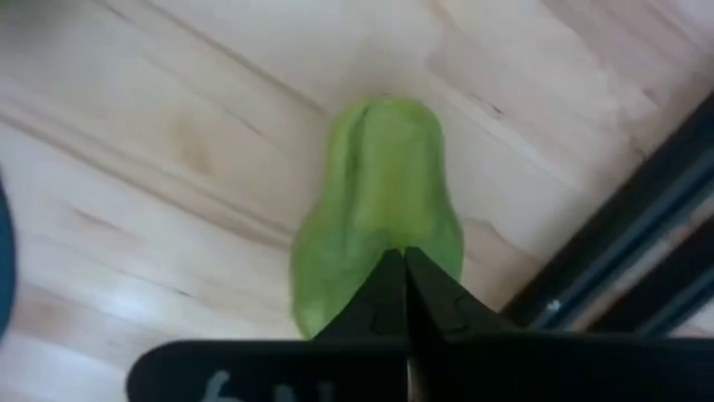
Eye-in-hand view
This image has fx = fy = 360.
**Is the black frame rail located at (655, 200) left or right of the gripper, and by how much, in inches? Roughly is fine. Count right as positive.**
+5

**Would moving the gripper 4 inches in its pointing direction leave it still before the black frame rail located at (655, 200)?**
no

